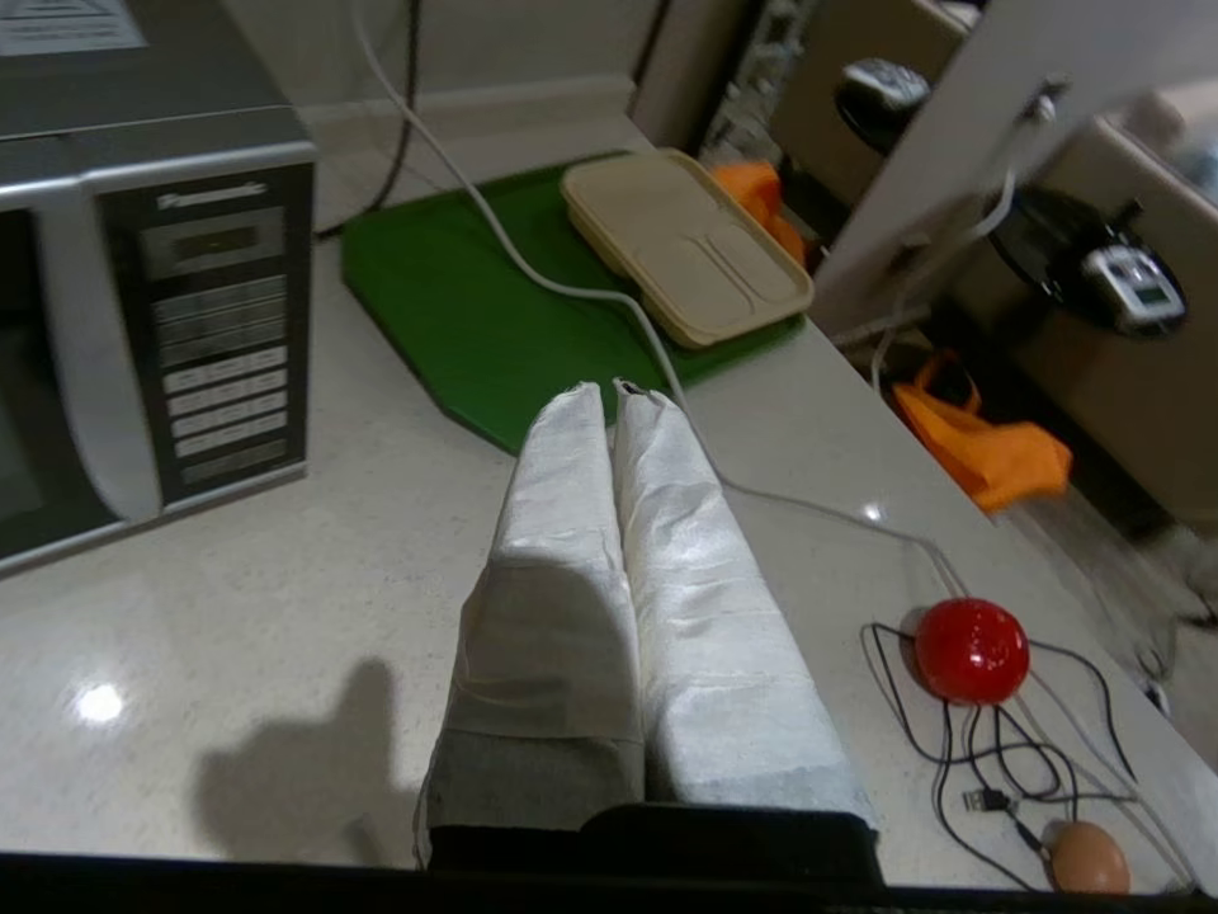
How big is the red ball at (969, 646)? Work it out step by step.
True size ≈ 7.5 cm
Opposite edges: (969, 597), (969, 705)
Size in pixels = 705 - 597 = 108 px
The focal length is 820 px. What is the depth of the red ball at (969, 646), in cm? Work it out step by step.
Distance = focal length · true size / size in pixels = 820 · 7.5 / 108 = 56.9 cm
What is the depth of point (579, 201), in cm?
79.1
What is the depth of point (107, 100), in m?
0.337
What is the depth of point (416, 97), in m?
0.824
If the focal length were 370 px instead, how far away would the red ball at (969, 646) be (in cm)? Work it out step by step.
Distance = focal length · true size / size in pixels = 370 · 7.5 / 108 = 25.7 cm
